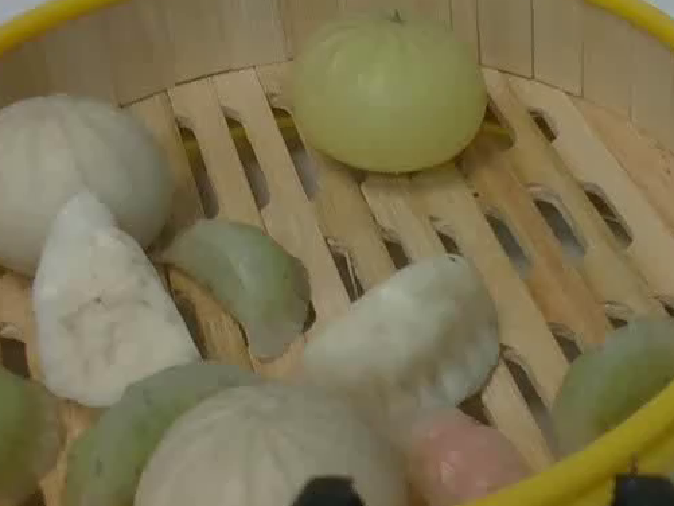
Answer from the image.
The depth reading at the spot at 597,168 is 32.9 centimeters.
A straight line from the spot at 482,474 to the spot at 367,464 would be 2.6 centimeters long.
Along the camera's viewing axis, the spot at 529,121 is 35.1 centimeters out.
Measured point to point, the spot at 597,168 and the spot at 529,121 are 3.1 centimeters apart.
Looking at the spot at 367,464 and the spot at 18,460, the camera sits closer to the spot at 367,464.
